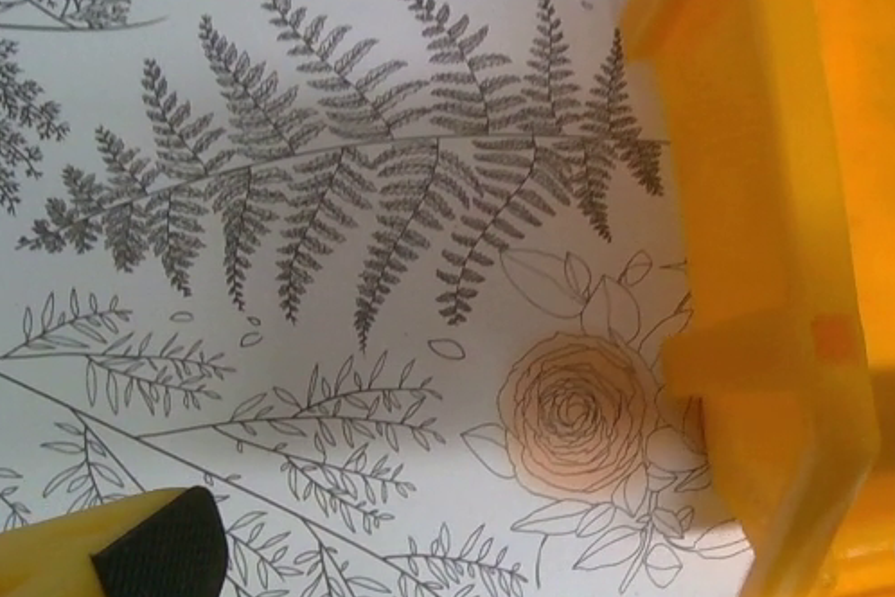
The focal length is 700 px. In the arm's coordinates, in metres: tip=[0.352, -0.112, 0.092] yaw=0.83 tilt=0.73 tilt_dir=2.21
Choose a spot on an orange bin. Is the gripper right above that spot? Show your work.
Orange bin: at (870, 17)
Where the gripper would land: (505, 487)
Error right in the image ≈ 0.109 m
Error up in the image ≈ 0.134 m
Image right, in the arm's axes = (cos(yaw), sin(yaw)) = (cos(0.83), sin(0.83)) = (0.675, 0.738)
Image up, in the arm's axes = (-sin(yaw), cos(yaw)) = (-0.738, 0.675)
Move = error right × image right + error up × image up = 0.109 × (0.675, 0.738) + 0.134 × (-0.738, 0.675) = (-0.025, 0.171) m
New position = tip + move = (0.352, -0.112) + (-0.025, 0.171) = (0.327, 0.059) m
Length of the move = √((-0.025)² + 0.171²) = 0.173 m
Lined up (within 0.02 m)? 0.173 ≥ 0.02, so no
